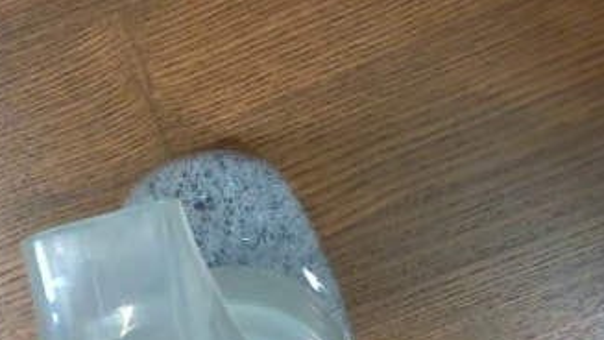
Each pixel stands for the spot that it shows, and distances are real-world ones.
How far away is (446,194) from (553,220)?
4.1 cm

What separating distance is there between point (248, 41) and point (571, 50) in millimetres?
118

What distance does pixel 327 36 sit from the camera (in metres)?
0.215

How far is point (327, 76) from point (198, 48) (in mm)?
47

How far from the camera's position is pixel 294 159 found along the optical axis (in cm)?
21.6

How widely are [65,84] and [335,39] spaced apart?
0.318 feet

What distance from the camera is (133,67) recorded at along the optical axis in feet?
0.683

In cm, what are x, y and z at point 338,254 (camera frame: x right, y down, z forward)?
(1.3, 3.0, 21.9)

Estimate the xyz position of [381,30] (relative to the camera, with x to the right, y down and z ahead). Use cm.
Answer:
(2.8, -5.0, 21.7)

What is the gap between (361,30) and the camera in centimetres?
21.6

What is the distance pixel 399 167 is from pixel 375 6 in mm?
58

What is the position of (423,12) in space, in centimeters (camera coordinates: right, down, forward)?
(4.3, -5.7, 21.8)

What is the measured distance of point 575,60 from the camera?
225 mm

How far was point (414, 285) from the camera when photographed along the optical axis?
0.730 ft

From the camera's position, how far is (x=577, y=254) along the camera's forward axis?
0.228 meters

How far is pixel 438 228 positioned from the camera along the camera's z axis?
0.730 feet

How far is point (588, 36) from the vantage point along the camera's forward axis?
225 millimetres

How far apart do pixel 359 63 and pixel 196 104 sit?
0.196ft
